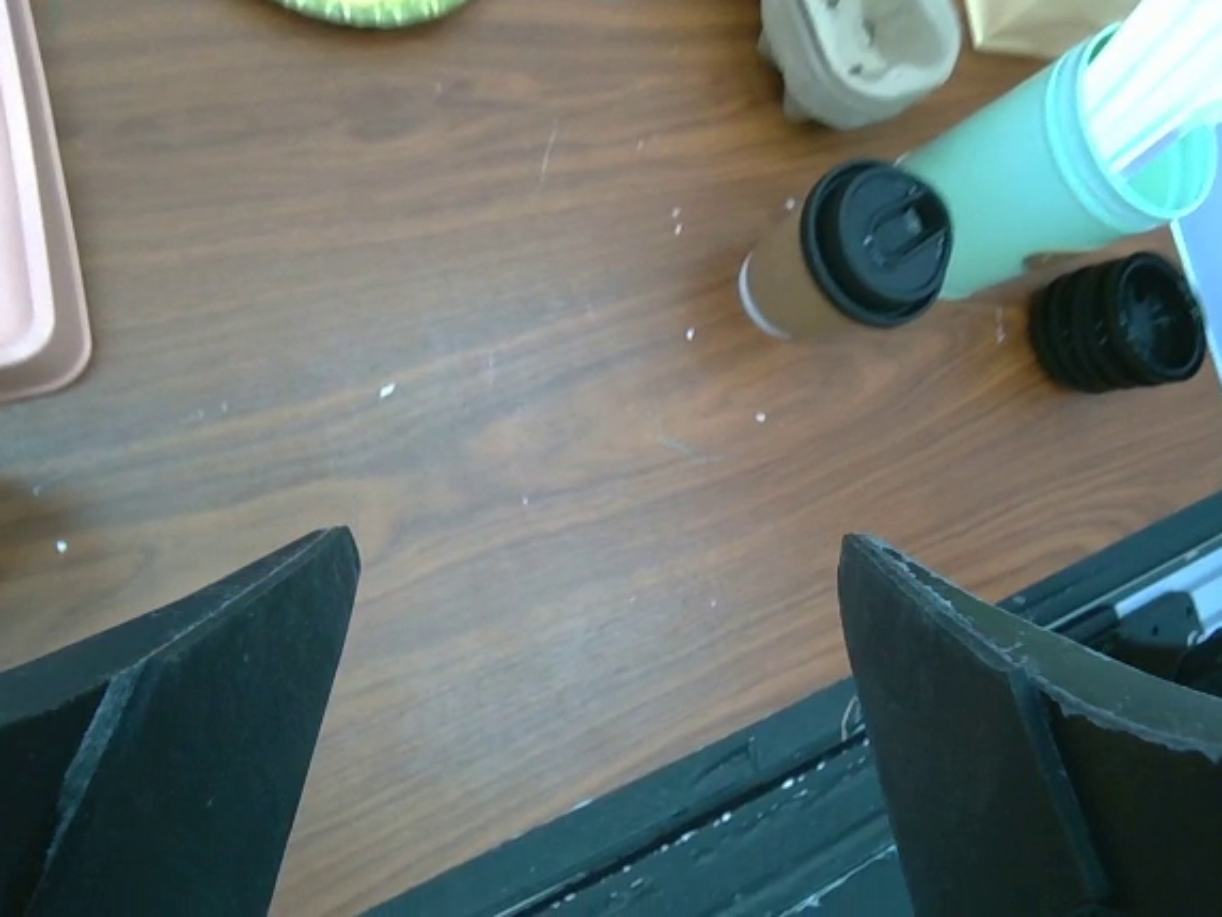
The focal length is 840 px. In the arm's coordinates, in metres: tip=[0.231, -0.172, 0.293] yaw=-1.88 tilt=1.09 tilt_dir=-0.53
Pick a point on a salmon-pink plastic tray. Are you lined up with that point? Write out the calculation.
Salmon-pink plastic tray: pixel (16, 319)
Going straight down, the gripper lands at: (397, 570)
Error right in the picture ≈ -0.160 m
Error up in the picture ≈ 0.099 m
Picture right, in the arm's axes = (cos(yaw), sin(yaw)) = (cos(-1.88), sin(-1.88)) = (-0.304, -0.953)
Picture up, in the arm's axes = (-sin(yaw), cos(yaw)) = (0.953, -0.304)
Move = error right · picture right + error up · picture up = -0.160 · (-0.304, -0.953) + 0.099 · (0.953, -0.304) = (0.143, 0.122) m
New position = tip + move = (0.231, -0.172) + (0.143, 0.122) = (0.374, -0.050) m
Distance to move = √(0.143² + 0.122²) = 0.188 m
Lined up (within 0.02 m)? 0.188 ≥ 0.02, so no
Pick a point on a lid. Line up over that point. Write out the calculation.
Lid: pixel (874, 223)
Going straight down, the gripper lands at: (397, 570)
Error right in the picture ≈ 0.210 m
Error up in the picture ≈ 0.170 m
Picture right, in the arm's axes = (cos(yaw), sin(yaw)) = (cos(-1.88), sin(-1.88)) = (-0.304, -0.953)
Picture up, in the arm's axes = (-sin(yaw), cos(yaw)) = (0.953, -0.304)
Move = error right · picture right + error up · picture up = 0.210 · (-0.304, -0.953) + 0.170 · (0.953, -0.304) = (0.098, -0.252) m
New position = tip + move = (0.231, -0.172) + (0.098, -0.252) = (0.329, -0.424) m
Distance to move = √(0.098² + (-0.252)²) = 0.270 m
Lined up before the move (within 0.02 m)? 0.270 ≥ 0.02, so no
